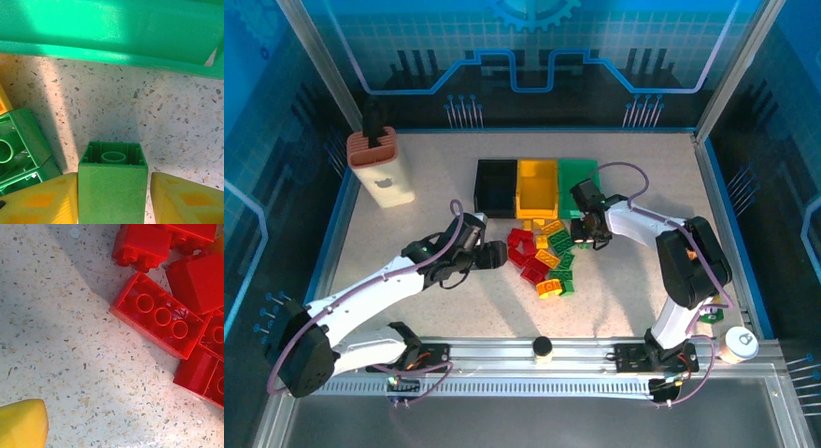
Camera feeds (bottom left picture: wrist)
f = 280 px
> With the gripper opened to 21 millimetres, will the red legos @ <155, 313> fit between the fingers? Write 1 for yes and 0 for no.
0
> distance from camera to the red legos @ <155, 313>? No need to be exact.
19 centimetres.
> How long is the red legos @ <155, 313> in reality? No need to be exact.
I make the red legos @ <155, 313> about 7 centimetres.
